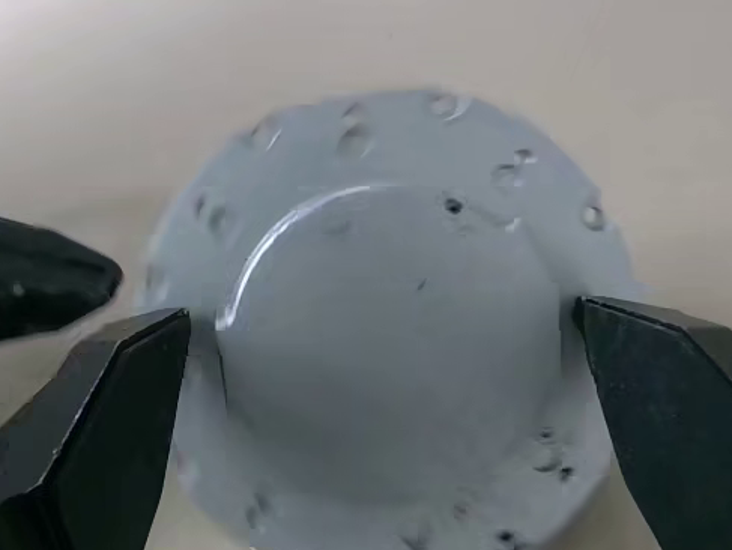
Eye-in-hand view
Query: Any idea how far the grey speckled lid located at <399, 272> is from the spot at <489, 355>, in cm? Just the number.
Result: 2.0
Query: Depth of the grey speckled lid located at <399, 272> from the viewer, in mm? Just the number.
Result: 99
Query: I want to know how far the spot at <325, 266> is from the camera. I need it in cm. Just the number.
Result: 9.8
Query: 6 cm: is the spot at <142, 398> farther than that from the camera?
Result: yes
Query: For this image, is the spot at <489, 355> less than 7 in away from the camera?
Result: yes
